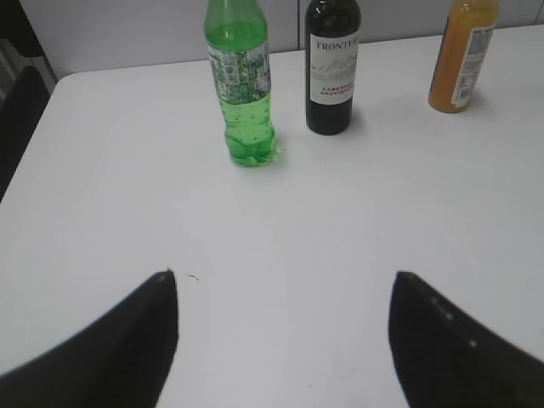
If I want the jaws centered on the sprite bottle vertically in the wrist view, how far up or down do I go? I need it in cm. 1.6cm up
Tell me whether the jaws would still fall short of the sprite bottle once pushed 68cm along their axis. No
left/right distance from the fingertips to the sprite bottle
I need it in cm. 3.7cm left
